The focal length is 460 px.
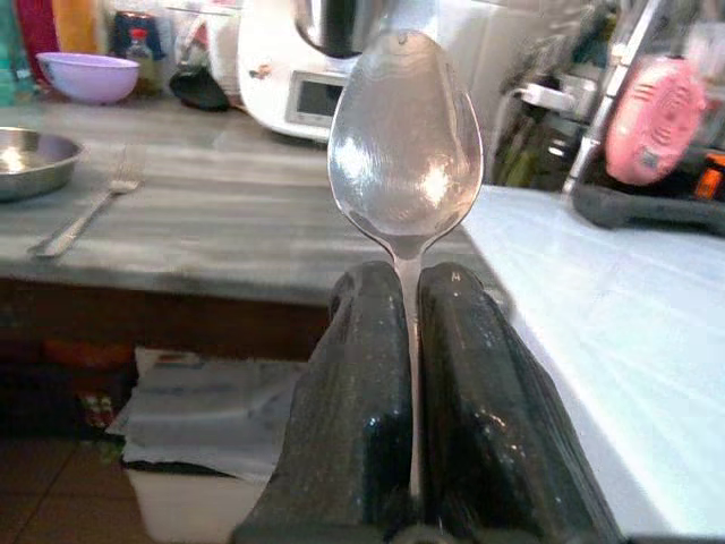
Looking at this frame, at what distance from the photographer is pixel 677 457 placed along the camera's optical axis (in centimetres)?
20.2

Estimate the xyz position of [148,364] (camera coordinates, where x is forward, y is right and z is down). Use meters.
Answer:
(0.864, -0.400, 0.190)

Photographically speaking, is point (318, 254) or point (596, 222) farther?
point (596, 222)

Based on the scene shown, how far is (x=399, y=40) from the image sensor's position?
12.7 centimetres

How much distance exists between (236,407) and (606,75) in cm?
76.2

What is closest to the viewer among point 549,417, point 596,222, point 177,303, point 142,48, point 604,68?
point 549,417

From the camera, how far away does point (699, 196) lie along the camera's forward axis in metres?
0.563

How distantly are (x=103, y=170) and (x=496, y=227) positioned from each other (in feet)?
1.297

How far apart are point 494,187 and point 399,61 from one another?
51.2 centimetres

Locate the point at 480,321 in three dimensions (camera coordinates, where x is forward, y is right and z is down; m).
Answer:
(0.071, 0.019, 0.009)

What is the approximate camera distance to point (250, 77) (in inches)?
25.77

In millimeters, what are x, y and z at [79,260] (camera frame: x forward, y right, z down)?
(300, -184, -3)

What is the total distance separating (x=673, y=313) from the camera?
1.098ft

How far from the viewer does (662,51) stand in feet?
1.801

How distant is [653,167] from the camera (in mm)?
557

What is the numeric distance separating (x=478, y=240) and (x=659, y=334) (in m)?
0.168

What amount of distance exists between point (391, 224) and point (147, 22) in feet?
2.916

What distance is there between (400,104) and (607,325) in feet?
0.831

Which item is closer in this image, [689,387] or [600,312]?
[689,387]

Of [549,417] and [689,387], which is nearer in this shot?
[549,417]

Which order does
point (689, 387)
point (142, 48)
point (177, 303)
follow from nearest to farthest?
1. point (689, 387)
2. point (177, 303)
3. point (142, 48)

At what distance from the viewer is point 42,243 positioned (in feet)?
1.016

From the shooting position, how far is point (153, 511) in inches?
32.30
